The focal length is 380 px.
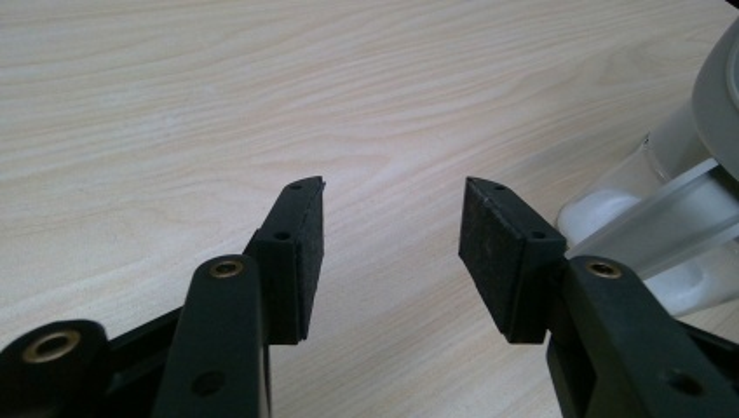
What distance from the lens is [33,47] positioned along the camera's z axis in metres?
0.209

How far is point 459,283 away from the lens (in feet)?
0.595

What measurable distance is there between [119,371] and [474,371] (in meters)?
0.137

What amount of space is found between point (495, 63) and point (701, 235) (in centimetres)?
20.4

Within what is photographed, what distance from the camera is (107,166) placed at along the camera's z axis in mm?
179

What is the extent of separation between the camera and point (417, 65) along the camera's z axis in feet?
0.864

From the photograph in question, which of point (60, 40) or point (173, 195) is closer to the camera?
point (173, 195)

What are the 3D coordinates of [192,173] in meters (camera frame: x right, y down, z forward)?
(-0.087, -0.018, 0.186)

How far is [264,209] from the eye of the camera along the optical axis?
0.183m

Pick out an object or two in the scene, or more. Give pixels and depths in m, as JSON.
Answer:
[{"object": "jar", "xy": [663, 227], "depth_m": 0.122}]

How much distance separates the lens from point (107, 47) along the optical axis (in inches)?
8.64

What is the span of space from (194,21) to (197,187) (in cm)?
13.2

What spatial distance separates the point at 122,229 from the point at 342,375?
114 mm

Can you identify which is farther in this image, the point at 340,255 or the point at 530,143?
the point at 530,143

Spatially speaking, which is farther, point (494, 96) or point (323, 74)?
point (494, 96)

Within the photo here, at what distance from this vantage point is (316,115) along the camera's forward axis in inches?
8.70

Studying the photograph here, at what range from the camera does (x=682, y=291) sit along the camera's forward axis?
0.150m

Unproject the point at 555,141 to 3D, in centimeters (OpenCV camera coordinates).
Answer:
(12.2, -4.5, 24.9)
